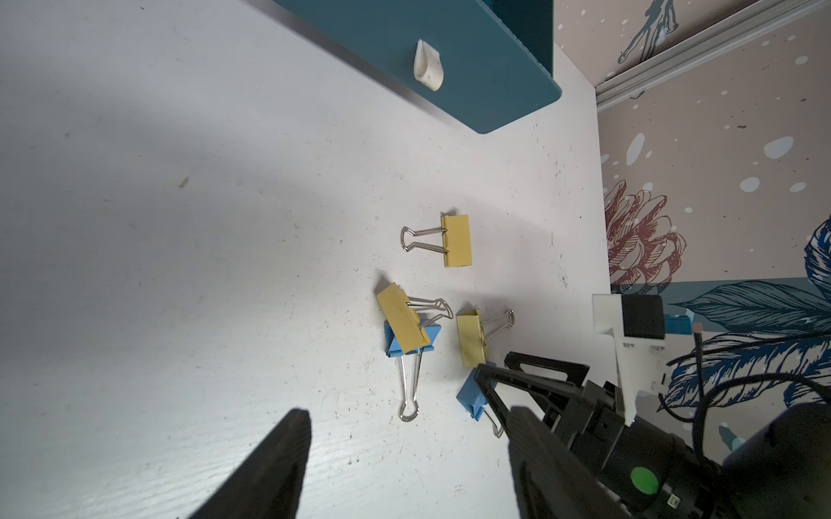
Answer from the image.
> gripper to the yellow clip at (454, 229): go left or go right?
Right.
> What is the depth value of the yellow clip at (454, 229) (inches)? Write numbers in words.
Twelve inches.
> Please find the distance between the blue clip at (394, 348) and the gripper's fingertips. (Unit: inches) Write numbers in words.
Six inches.
